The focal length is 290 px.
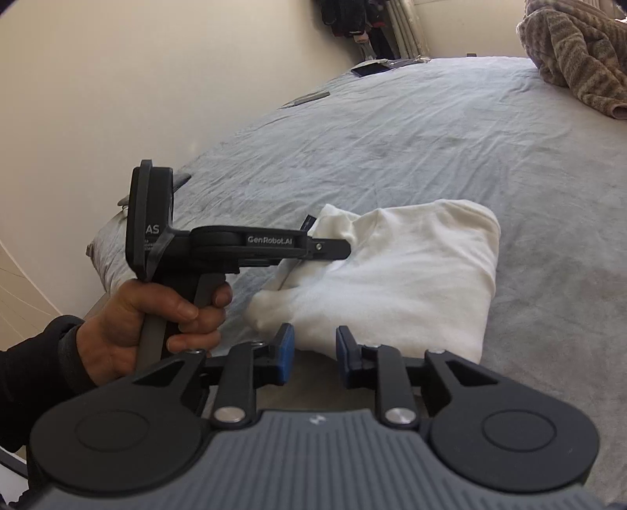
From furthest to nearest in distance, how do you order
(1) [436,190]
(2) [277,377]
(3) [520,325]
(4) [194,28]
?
1. (4) [194,28]
2. (1) [436,190]
3. (3) [520,325]
4. (2) [277,377]

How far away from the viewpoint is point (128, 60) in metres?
1.084

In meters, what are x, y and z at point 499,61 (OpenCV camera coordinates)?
(0.788, -0.854, 0.841)

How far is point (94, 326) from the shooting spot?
20.0cm

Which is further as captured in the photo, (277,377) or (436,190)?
(436,190)

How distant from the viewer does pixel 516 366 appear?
0.159 meters

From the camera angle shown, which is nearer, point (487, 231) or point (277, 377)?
point (277, 377)

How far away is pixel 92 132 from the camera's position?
109.1cm

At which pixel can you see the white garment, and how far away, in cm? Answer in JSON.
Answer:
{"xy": [412, 274], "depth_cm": 20.5}

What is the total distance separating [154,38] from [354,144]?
1.595 m

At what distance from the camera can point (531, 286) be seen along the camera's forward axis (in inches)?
7.68

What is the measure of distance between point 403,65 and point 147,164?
58.69 inches

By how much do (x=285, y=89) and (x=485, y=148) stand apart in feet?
6.211

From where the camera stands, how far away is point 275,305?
0.231m

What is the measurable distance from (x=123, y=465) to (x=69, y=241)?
5.522 ft

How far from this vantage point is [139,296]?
0.628 feet

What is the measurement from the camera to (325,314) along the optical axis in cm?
19.4

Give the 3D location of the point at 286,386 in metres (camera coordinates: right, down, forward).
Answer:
(-0.023, 0.100, 0.217)
